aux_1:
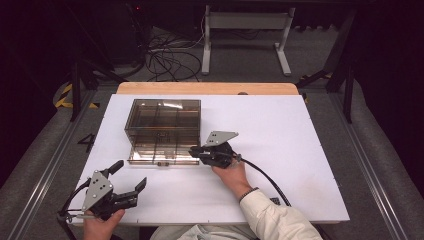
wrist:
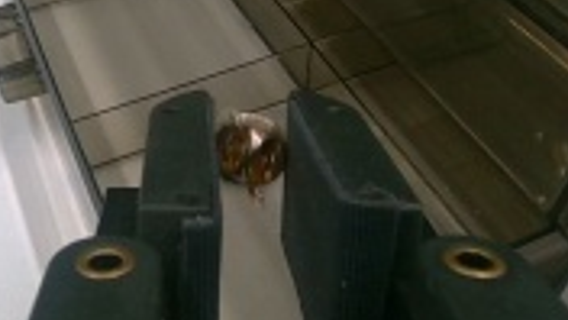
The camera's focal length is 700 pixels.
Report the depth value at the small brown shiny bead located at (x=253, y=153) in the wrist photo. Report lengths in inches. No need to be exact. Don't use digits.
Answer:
Four inches.
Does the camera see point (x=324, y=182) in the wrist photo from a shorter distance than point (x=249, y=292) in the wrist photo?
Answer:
Yes.
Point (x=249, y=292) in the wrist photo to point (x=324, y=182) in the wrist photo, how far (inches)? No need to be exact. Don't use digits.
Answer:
Three inches.
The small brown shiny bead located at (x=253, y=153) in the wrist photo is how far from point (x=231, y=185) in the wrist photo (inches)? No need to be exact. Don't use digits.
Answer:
Three inches.
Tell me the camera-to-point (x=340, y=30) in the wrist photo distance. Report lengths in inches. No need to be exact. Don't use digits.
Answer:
Seven inches.
